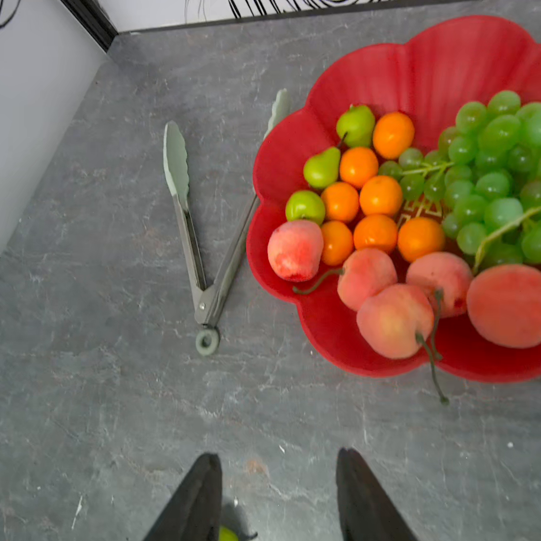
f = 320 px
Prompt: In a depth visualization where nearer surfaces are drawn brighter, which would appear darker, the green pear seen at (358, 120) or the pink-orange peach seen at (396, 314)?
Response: The green pear

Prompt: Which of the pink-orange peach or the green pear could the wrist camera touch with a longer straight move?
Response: The green pear

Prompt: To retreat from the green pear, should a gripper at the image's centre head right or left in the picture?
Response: Left

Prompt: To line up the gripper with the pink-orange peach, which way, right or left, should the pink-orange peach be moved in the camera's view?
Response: Left

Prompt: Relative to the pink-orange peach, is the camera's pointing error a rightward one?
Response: No

